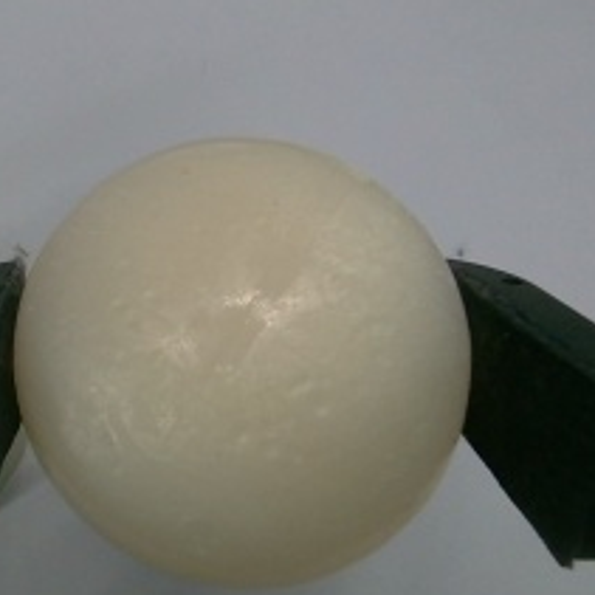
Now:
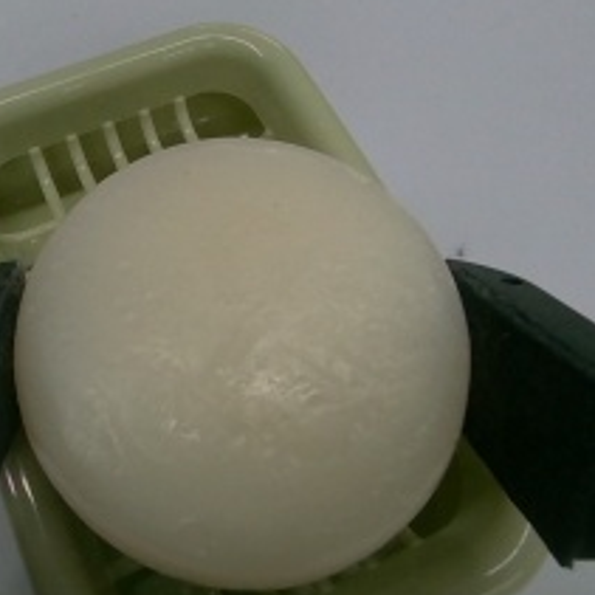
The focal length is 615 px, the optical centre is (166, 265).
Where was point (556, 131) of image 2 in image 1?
[119, 156]
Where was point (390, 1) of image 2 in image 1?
[1, 72]
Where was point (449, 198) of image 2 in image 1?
[29, 216]
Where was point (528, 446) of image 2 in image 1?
on the gripper
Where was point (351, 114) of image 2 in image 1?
out of view
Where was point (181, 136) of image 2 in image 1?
out of view
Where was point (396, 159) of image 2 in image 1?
out of view
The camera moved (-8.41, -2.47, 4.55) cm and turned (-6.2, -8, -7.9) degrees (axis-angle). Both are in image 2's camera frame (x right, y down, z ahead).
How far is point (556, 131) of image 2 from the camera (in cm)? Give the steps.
Same point in image 1: (119, 156)
Lens distortion: small
With the camera's turn undone = (119, 156) rotated by (6.2, 8, 7.9) degrees = (225, 86)
Parallax in x = 225 - 556 = -331 px
Pixels from centre = 225 - 166 = 59 px
Depth = (focal length * move right - pixels from centre * move ahead) / parallax = (615 * (-8.41) - 59 * 4.55) / (-331) = (-5172.15 - 268.45) / (-331) = -5440.6 / (-331) = 16.4 cm
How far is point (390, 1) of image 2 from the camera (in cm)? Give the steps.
Same point in image 1: (1, 72)
Lens distortion: small
With the camera's turn undone = (1, 72) rotated by (6.2, 8, 7.9) degrees = (118, -14)
Parallax in x = 118 - 390 = -272 px
Pixels from centre = 118 - 166 = -48 px
Depth = (focal length * move right - pixels from centre * move ahead) / parallax = (615 * (-8.41) - (-48) * 4.55) / (-272) = (-5172.15 - (-218.4)) / (-272) = -4953.75 / (-272) = 18.2 cm
